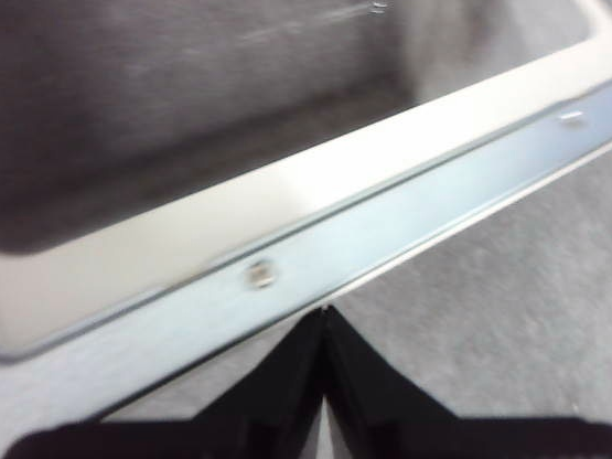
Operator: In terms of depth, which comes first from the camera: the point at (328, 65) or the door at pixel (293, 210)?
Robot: The door at pixel (293, 210).
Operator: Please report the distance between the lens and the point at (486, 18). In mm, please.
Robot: Approx. 273 millimetres.
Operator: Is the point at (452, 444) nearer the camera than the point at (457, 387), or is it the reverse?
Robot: The point at (452, 444).
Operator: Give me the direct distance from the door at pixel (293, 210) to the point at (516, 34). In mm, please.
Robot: Approx. 181 millimetres.
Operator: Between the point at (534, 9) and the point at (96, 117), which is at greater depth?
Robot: The point at (534, 9).
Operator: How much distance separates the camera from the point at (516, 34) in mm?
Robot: Approx. 280 millimetres.
